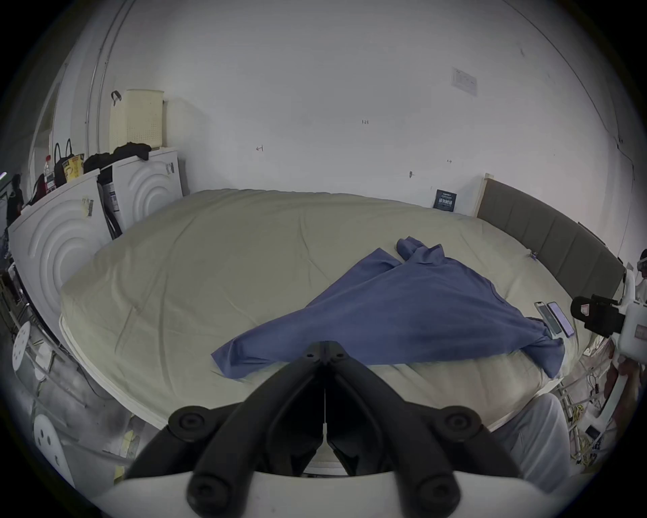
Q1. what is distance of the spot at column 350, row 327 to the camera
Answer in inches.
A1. 11.7 in

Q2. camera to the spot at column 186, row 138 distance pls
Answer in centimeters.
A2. 97.8 cm

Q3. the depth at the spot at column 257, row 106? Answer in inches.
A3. 35.5 in

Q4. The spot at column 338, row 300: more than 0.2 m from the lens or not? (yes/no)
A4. Yes

